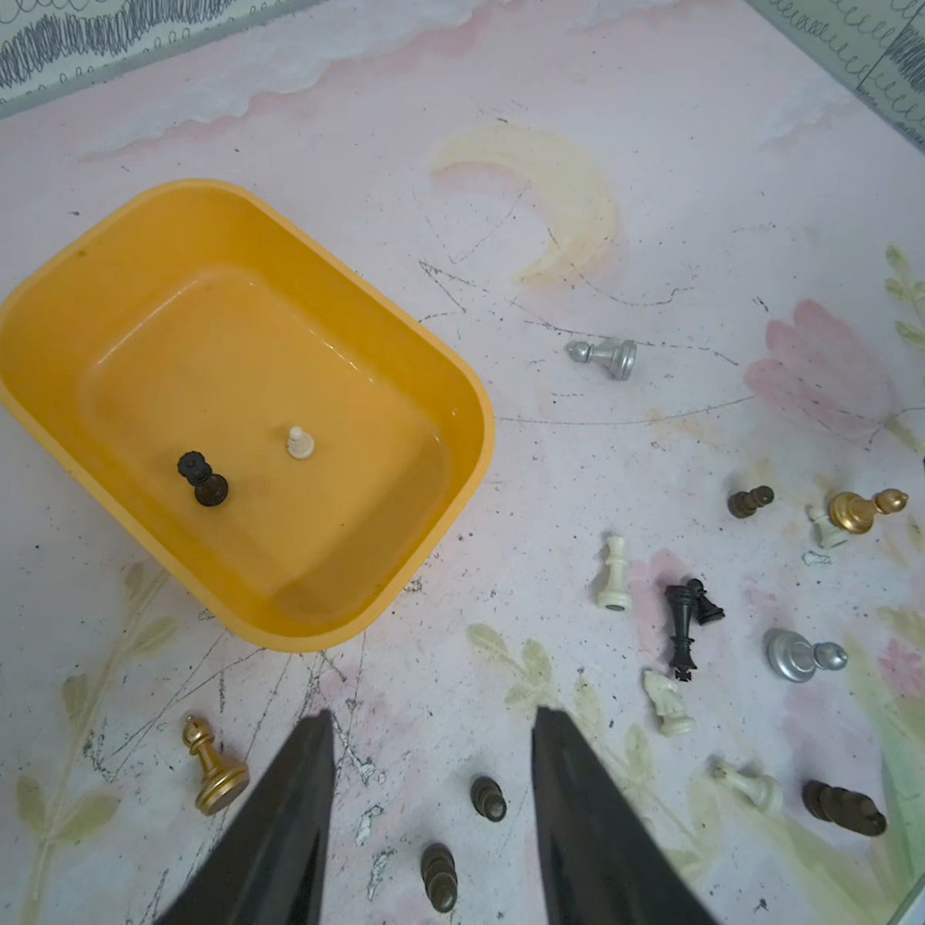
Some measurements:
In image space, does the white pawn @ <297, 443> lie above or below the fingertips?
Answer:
The white pawn @ <297, 443> appears above the fingertips in the shot.
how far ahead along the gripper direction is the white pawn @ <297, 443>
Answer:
It's 8.4 in.
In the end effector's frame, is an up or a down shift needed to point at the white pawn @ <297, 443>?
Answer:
It's down in the gripper's frame.
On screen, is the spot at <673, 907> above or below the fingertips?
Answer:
The spot at <673, 907> appears below the fingertips in the frame.
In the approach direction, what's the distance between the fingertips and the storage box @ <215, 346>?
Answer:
10.3 in or so.
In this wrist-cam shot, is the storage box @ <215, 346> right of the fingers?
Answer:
nope
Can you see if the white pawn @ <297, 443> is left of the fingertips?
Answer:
yep
